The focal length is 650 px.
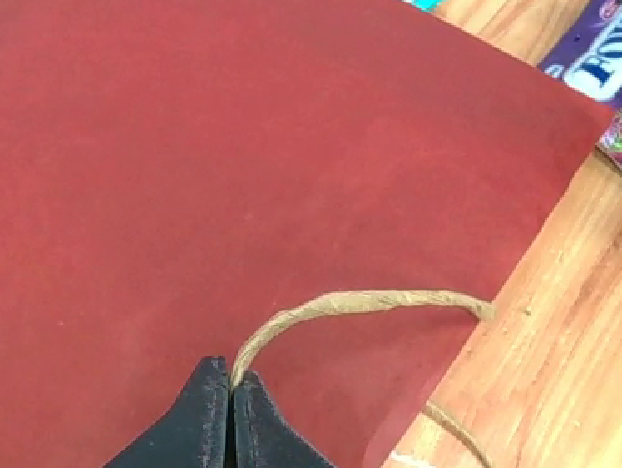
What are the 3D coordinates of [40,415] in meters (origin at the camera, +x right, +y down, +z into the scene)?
(-0.098, 0.065, 0.220)

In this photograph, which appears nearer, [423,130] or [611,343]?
[423,130]

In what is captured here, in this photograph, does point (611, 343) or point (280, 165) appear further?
point (611, 343)

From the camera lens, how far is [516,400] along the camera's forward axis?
0.354m

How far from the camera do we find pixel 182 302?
0.794 feet

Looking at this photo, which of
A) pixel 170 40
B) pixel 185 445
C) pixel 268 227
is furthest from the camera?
pixel 170 40

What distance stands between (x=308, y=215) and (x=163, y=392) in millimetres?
89

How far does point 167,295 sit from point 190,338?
0.067ft

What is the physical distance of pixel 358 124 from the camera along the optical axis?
279 mm

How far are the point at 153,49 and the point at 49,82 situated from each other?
0.050m

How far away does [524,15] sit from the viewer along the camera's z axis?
18.47 inches

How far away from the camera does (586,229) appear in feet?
1.322

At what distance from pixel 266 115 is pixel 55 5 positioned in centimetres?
12.1

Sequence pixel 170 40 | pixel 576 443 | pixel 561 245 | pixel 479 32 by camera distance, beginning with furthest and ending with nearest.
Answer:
pixel 479 32 → pixel 561 245 → pixel 576 443 → pixel 170 40

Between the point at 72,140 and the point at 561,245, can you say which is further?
the point at 561,245

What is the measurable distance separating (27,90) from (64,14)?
1.76 inches

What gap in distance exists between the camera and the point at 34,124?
0.916 feet

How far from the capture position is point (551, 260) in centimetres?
39.2

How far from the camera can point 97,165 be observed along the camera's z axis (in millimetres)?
271

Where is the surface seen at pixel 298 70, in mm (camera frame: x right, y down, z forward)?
(-6, -70, 291)

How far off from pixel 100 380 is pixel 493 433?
21.5 centimetres

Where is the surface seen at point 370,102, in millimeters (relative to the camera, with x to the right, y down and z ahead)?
(24, -54, 283)

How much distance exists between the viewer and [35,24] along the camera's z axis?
303mm
